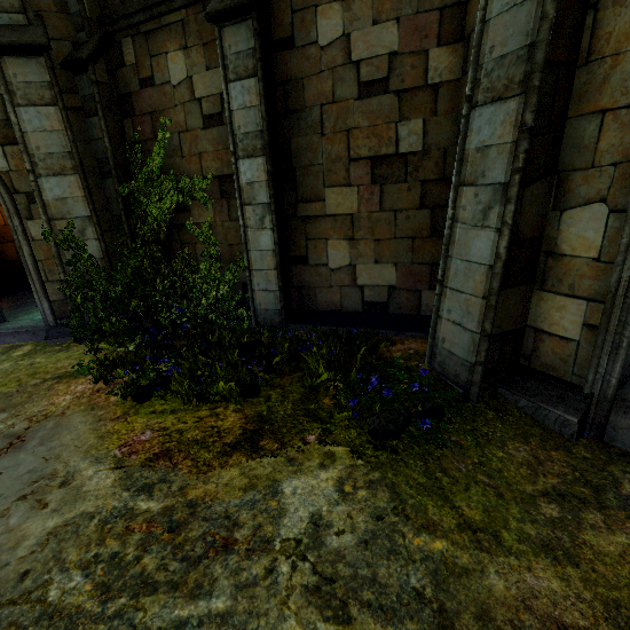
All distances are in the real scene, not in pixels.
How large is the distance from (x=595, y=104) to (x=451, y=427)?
11.3 ft

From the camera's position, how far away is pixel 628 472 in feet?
11.6

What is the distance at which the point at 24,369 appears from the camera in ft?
21.7

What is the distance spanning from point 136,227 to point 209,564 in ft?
24.6

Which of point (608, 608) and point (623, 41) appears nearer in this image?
point (608, 608)

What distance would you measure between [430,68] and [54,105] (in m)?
6.62

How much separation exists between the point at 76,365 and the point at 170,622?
5293mm

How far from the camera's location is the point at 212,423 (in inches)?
172

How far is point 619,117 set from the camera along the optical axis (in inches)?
135

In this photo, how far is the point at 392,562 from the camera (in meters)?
2.62

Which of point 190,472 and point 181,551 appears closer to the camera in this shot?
point 181,551

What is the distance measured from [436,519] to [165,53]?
8.67 meters

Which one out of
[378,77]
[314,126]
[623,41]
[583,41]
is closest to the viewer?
[623,41]

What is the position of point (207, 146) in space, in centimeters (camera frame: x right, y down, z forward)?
(-208, -325, 725)

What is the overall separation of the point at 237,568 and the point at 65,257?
7.08m

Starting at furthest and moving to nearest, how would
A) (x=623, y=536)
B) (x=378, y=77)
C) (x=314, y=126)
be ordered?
(x=314, y=126)
(x=378, y=77)
(x=623, y=536)

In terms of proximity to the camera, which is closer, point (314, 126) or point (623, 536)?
point (623, 536)

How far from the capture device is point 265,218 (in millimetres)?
6597

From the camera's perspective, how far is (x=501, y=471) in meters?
3.47

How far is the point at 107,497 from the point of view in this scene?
3.39 m

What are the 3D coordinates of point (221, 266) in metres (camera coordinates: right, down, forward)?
(-1.94, -0.99, 7.63)

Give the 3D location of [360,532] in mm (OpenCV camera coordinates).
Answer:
(358, 1733, 2839)

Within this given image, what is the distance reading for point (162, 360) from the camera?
5786 millimetres
